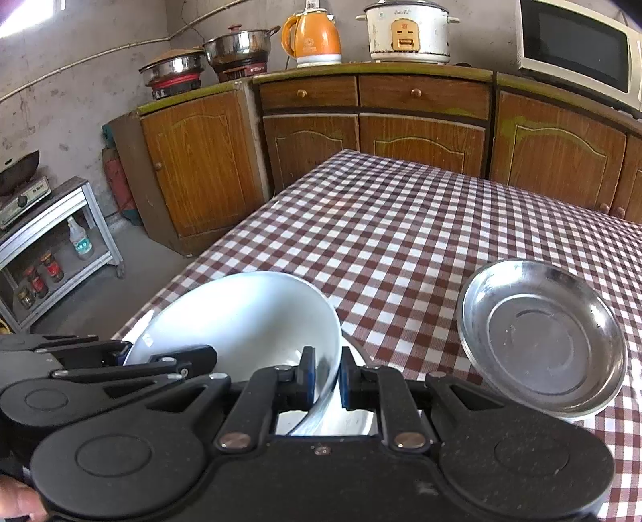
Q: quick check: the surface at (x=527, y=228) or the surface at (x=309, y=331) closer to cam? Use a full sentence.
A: Weighing the surface at (x=527, y=228) against the surface at (x=309, y=331) for camera distance, the nearer is the surface at (x=309, y=331).
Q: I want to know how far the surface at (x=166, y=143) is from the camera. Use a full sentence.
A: The depth of the surface at (x=166, y=143) is 0.902m.
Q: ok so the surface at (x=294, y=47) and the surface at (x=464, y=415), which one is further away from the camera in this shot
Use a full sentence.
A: Ranking the surface at (x=294, y=47) and the surface at (x=464, y=415) by depth, the farther comes out as the surface at (x=294, y=47).
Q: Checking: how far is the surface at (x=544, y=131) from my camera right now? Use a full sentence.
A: The depth of the surface at (x=544, y=131) is 0.510m.
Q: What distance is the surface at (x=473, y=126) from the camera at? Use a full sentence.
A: The camera is separated from the surface at (x=473, y=126) by 0.628m.
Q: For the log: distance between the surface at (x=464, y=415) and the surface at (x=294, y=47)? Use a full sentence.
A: Going straight from the surface at (x=464, y=415) to the surface at (x=294, y=47) covers 1.170m.
